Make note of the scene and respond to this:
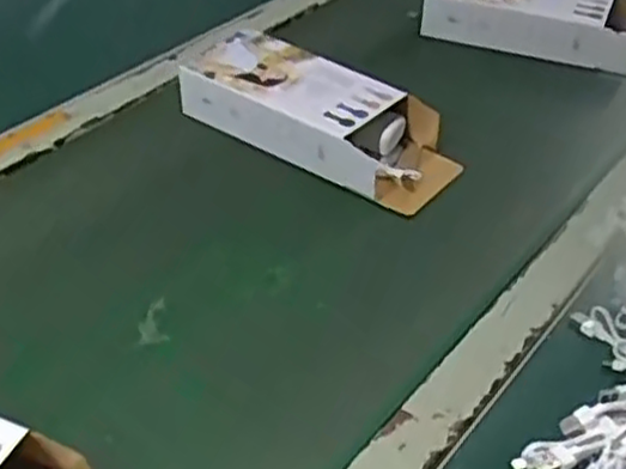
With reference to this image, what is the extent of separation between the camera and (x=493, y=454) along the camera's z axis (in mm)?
493

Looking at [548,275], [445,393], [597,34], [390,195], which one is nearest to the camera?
[445,393]

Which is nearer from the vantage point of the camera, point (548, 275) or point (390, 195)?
point (548, 275)

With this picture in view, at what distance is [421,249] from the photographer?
27.29 inches

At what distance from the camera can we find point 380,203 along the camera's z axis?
678mm

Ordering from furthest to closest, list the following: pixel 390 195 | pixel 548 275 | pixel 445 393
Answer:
1. pixel 390 195
2. pixel 548 275
3. pixel 445 393

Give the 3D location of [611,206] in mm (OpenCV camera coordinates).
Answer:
(243, -23, 668)

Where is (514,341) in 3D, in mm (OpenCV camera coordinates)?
(138, 74, 565)

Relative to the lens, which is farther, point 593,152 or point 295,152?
point 593,152

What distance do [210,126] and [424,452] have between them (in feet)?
1.263

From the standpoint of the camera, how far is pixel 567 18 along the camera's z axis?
83.6cm

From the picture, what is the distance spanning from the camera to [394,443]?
1.627ft

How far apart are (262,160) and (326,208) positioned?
77 mm

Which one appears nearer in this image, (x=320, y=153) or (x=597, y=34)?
(x=320, y=153)

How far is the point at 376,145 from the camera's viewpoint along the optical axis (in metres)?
0.717

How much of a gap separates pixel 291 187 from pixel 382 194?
0.272 ft

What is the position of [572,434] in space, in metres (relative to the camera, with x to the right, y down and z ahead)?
(0.154, 0.119, 0.485)

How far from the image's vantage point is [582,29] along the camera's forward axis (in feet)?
2.750

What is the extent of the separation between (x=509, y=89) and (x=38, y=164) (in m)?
0.476

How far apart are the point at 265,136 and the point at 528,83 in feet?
1.026

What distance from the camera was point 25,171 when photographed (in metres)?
0.712

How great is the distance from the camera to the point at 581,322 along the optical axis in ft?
1.852

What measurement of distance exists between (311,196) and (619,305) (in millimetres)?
267
